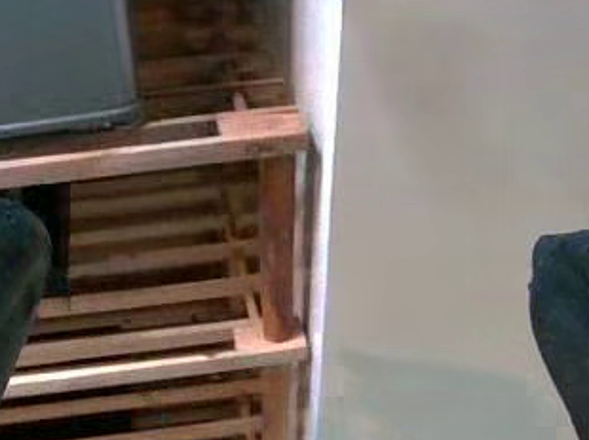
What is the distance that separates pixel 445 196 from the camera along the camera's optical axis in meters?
0.457

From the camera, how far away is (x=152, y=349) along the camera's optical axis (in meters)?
0.589

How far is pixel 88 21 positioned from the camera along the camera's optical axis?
1.289 feet

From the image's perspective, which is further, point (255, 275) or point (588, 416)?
point (255, 275)

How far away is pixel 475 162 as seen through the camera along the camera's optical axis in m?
0.443

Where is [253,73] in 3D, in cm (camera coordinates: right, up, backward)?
(-2.8, 10.0, -52.1)

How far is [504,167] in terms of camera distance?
44.7 centimetres

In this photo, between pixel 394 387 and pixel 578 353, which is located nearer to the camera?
pixel 578 353

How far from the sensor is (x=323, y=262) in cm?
48.6

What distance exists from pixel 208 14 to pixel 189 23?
1.8 centimetres

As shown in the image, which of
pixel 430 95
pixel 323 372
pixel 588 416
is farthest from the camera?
pixel 323 372

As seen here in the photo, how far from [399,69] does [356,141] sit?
0.048m

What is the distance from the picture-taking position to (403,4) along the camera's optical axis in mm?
372

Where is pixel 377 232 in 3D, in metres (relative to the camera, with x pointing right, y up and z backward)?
(0.049, -0.007, -0.471)

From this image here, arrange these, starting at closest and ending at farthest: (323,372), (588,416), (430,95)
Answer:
(588,416), (430,95), (323,372)

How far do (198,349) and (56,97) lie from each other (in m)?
0.261

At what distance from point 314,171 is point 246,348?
0.590 ft

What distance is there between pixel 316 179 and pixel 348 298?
8.9 cm

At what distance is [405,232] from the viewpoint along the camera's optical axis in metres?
0.474

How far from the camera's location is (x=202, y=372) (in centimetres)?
58.7

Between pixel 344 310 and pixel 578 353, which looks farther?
pixel 344 310

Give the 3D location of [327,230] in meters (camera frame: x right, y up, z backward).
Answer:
(0.019, -0.006, -0.464)

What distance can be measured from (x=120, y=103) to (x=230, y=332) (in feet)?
0.768
